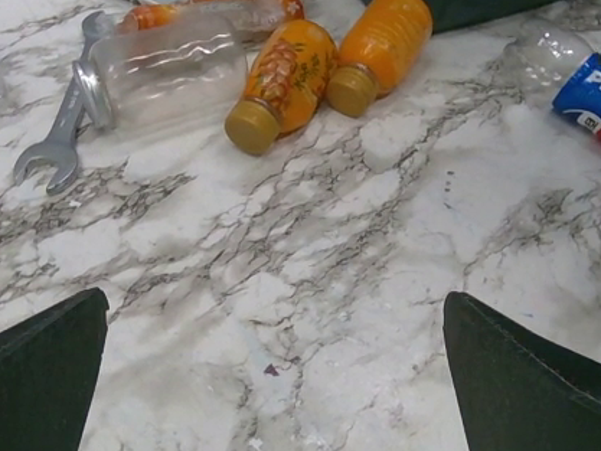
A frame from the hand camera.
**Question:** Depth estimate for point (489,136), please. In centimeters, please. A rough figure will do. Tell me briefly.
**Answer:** Point (489,136) sits 50 cm from the camera.

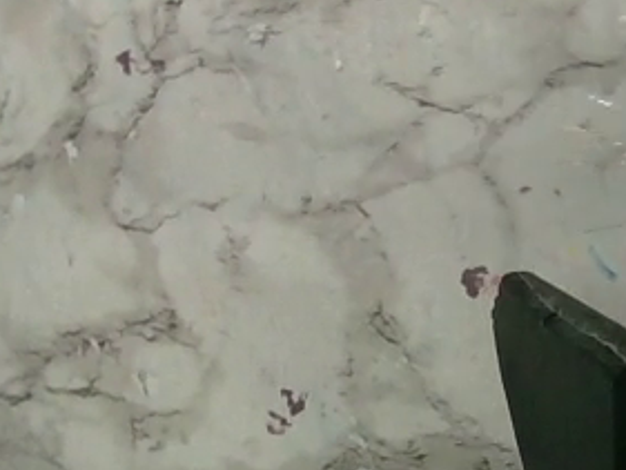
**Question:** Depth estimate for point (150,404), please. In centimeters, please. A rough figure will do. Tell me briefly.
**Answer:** Point (150,404) sits 33 cm from the camera.

